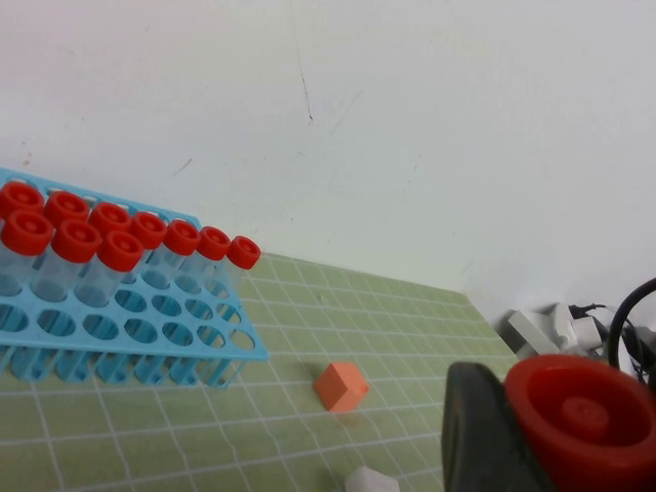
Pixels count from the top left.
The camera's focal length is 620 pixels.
How far is it from the red-capped test tube at <76, 241> over to the small white cube at <365, 476>? I need it in cm. Number only. 32.2
hey which is further back, the red-capped test tube at <76, 241> or the small white cube small white cube
Please estimate the real-world length of the red-capped test tube at <76, 241>, taking its longest visible dimension. I need it in cm. Number only. 6.9
